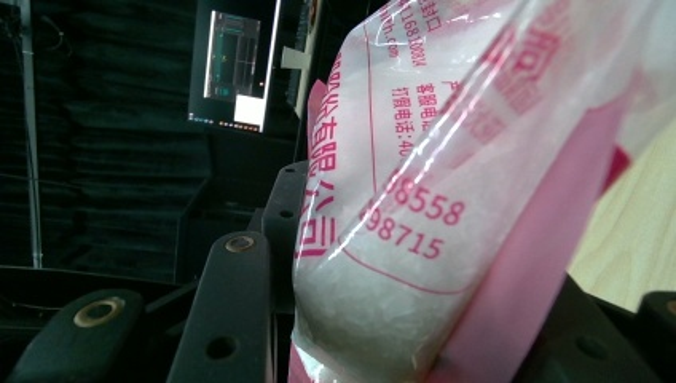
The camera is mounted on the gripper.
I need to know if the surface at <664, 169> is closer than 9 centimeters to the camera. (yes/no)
No.
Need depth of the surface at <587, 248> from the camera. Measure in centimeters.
Approx. 23.9 centimeters.
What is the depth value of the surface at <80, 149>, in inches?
Approx. 82.0 inches.
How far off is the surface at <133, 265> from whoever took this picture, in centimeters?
Approx. 232.2 centimeters.
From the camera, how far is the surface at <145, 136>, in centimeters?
Approx. 206.6 centimeters.
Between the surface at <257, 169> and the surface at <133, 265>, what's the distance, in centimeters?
Approx. 120.5 centimeters.
